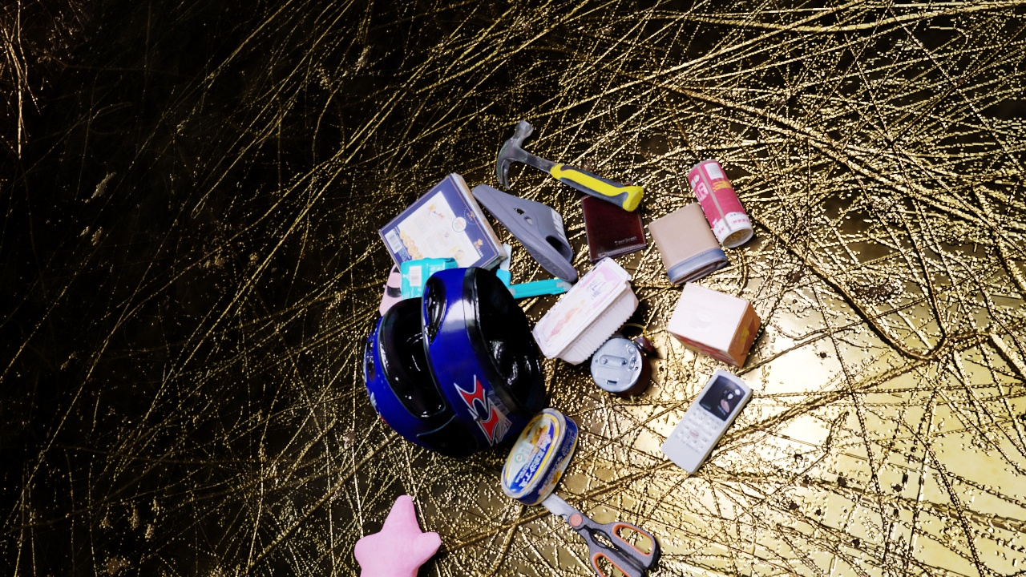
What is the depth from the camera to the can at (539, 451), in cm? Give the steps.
Edge pixels: (564, 415), (515, 499)
Actual size across the view ≈ 14.8 cm
Apparent size = √((564 − 515)² + (499 − 415)²) = 97 px
Focal length ≈ 740 px
Depth = focal length × actual size ÷ apparent size = 740 × 14.8 ÷ 97 = 112.9 cm
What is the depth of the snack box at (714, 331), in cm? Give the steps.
Edge pixels: (675, 307), (755, 338)
Actual size across the view ≈ 12.1 cm
Apparent size = √((755 − 675)² + (338 − 307)²) = 86 px
Depth = focal length × actual size ÷ apparent size = 740 × 12.1 ÷ 86 = 104.1 cm
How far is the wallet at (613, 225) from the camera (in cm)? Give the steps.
Edge pixels: (584, 196), (595, 263)
Actual size across the view ≈ 11.1 cm
Apparent size = √((595 − 584)² + (263 − 196)²) = 68 px
Depth = focal length × actual size ÷ apparent size = 740 × 11.1 ÷ 68 = 120.8 cm
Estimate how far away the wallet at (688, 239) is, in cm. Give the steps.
Edge pixels: (671, 212), (703, 276)
Actual size across the view ≈ 11.1 cm
Apparent size = √((703 − 671)² + (276 − 212)²) = 72 px
Depth = focal length × actual size ÷ apparent size = 740 × 11.1 ÷ 72 = 114.1 cm
